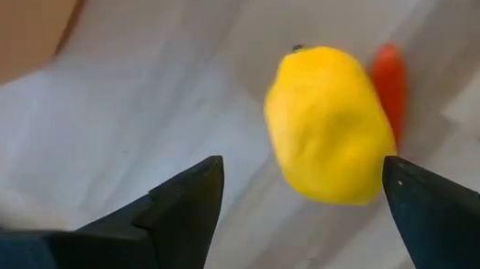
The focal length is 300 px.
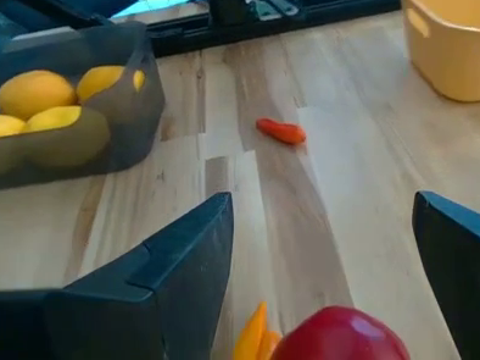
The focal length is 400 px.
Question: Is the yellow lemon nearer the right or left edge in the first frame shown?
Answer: right

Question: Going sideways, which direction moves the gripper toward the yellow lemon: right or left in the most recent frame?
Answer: left

